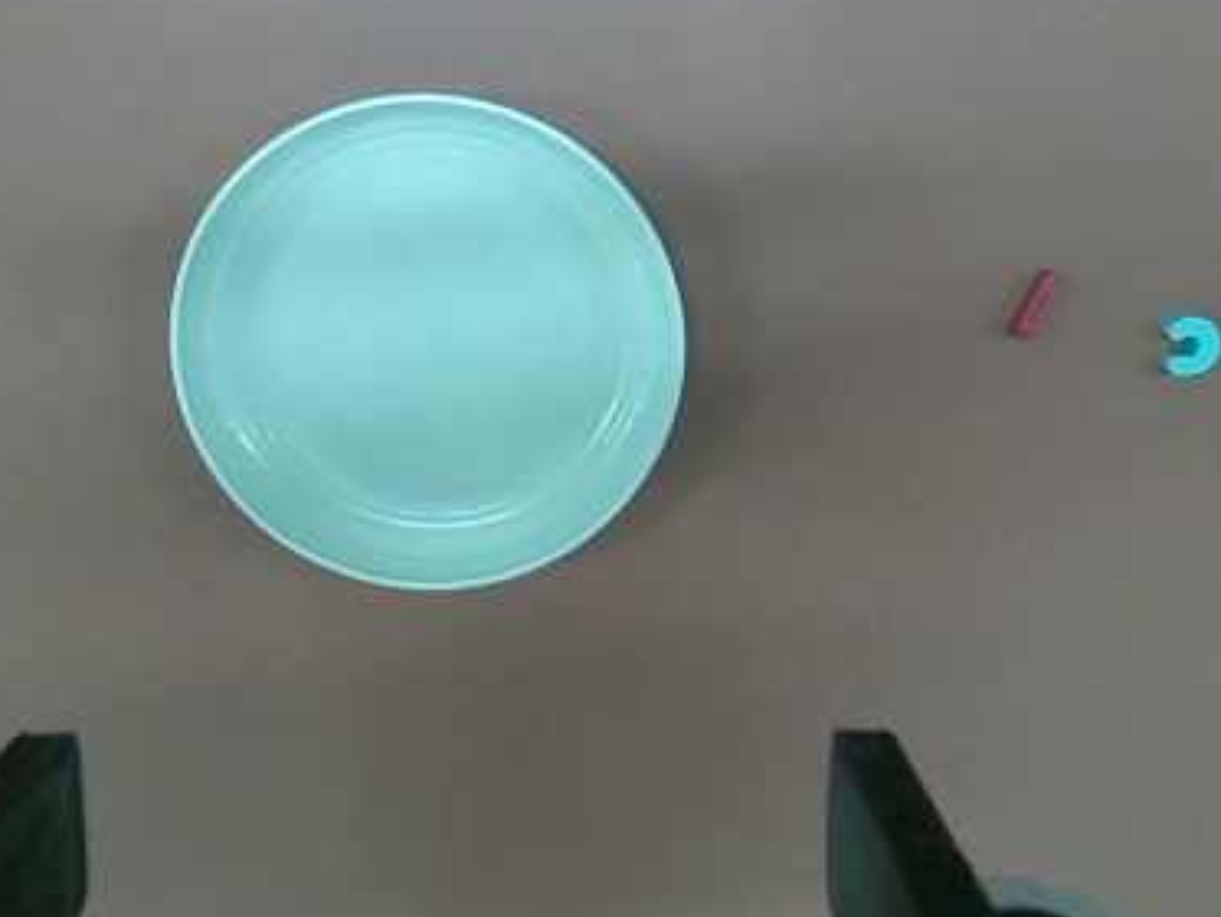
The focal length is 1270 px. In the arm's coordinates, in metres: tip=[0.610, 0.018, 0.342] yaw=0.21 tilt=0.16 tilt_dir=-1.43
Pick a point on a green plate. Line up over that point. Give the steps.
Green plate: at (220, 430)
Spot straight below the gripper: (523, 225)
Error right in the picture ~ -0.120 m
Error up in the picture ~ -0.078 m
Picture right, in the arm's axes = (cos(yaw), sin(yaw)) = (cos(0.21), sin(0.21)) = (0.978, 0.208)
Picture up, in the arm's axes = (-sin(yaw), cos(yaw)) = (-0.208, 0.978)
Move = error right * picture right + error up * picture up = -0.120 * (0.978, 0.208) + (-0.078) * (-0.208, 0.978) = (-0.101, -0.101) m
New position = tip + move = (0.610, 0.018) + (-0.101, -0.101) = (0.509, -0.083) m
Length of the move = sqrt((-0.101)**2 + (-0.101)**2) = 0.143 m
Already lined up (within 0.02 m)? 0.143 >= 0.02, so no
